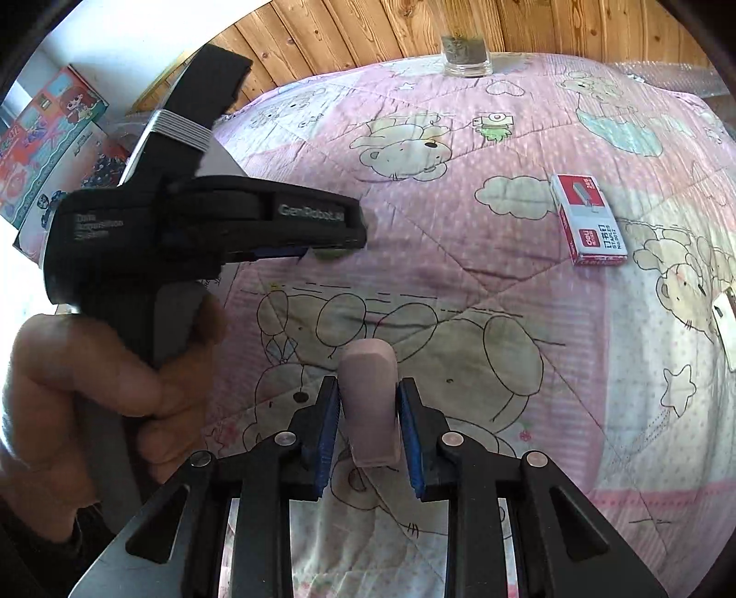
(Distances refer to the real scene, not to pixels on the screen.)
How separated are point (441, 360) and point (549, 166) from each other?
176mm

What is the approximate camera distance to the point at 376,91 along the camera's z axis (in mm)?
299

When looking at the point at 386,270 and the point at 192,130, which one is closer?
the point at 192,130

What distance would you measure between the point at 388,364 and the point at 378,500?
0.268 feet

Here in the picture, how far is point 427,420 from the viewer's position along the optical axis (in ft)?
0.294

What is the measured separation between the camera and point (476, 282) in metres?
0.156

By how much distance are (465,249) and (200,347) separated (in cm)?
15.5

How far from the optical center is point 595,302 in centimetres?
12.3

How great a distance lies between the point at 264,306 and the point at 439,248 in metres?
0.134

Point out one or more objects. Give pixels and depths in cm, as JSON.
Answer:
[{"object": "pink stapler", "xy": [369, 405], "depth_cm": 11.1}]

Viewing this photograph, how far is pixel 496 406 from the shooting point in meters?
0.126

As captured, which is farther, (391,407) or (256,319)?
(256,319)

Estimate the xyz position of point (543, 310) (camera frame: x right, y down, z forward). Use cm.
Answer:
(9.7, 0.0, 13.5)

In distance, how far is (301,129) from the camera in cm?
31.4

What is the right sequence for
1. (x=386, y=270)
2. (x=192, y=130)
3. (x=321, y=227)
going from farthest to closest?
(x=386, y=270)
(x=321, y=227)
(x=192, y=130)

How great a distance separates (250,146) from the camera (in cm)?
35.6

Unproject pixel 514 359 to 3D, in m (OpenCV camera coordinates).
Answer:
(0.076, 0.025, 0.132)

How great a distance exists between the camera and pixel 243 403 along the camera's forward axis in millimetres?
179
